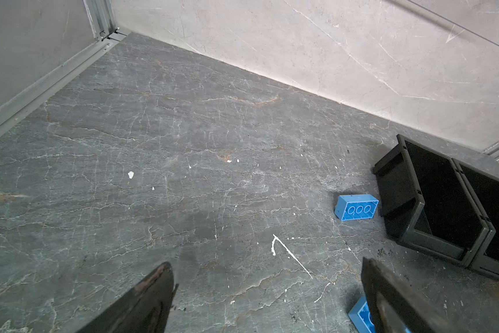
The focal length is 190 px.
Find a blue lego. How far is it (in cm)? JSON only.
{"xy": [355, 207], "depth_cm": 30.3}
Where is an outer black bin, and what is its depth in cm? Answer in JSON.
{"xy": [430, 213], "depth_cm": 37.0}
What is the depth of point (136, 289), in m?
0.076
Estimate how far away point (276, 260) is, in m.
0.247
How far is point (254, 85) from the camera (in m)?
0.451
